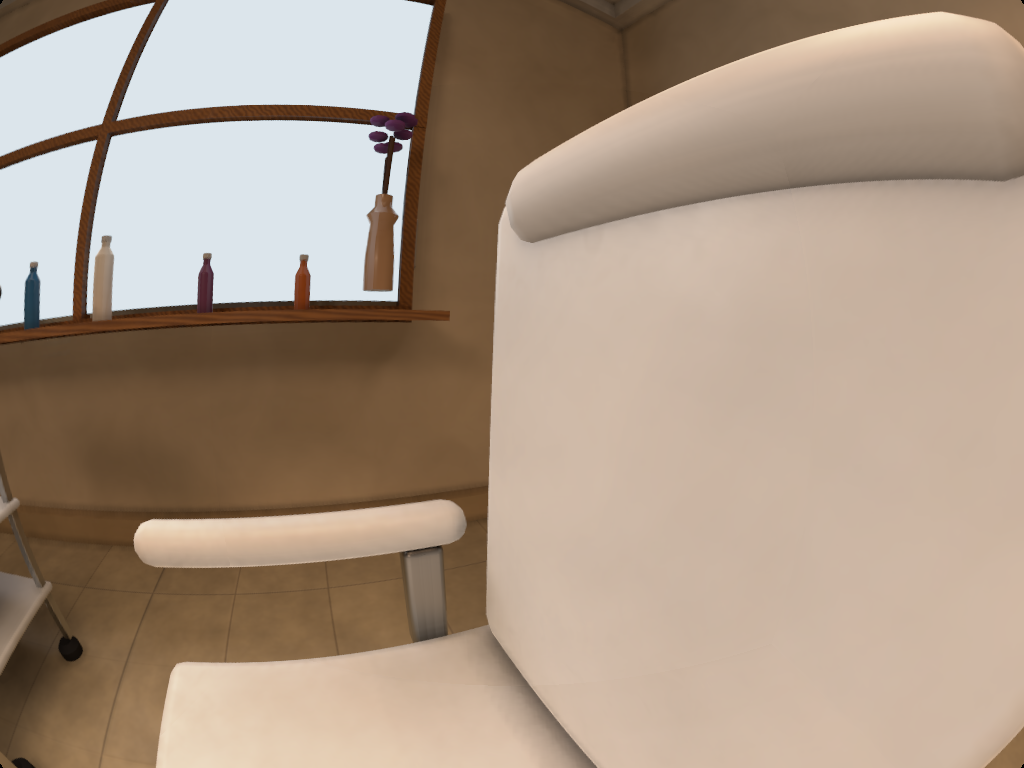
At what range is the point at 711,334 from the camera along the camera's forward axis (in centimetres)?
14.8

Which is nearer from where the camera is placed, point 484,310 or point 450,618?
point 450,618

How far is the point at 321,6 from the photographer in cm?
92.2

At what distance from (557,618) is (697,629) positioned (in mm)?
140

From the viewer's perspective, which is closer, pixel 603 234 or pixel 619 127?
pixel 619 127

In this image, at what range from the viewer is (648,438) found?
0.184m

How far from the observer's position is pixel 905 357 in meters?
0.075

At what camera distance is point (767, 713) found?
0.331ft

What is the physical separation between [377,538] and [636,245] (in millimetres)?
357

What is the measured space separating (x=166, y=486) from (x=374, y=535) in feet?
4.923

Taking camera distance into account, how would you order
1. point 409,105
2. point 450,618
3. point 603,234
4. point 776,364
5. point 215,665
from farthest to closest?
point 409,105 > point 450,618 > point 215,665 > point 603,234 > point 776,364

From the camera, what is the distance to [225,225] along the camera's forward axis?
101.5 cm

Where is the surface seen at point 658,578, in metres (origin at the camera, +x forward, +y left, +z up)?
(0.174, -0.077, -0.102)

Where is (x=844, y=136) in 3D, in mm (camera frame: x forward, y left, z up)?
(72, -108, 81)

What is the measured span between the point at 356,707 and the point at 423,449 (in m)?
1.365

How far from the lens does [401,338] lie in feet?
4.908

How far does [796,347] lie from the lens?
4.45 inches

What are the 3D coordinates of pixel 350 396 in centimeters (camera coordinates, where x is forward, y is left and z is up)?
(143.5, 64.2, -5.0)

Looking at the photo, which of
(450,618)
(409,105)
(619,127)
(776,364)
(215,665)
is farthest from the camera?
(409,105)

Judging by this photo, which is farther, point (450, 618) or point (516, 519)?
point (450, 618)

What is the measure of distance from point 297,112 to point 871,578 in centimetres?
168.0

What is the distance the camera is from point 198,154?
2.927 feet

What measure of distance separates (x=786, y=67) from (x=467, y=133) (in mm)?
1726
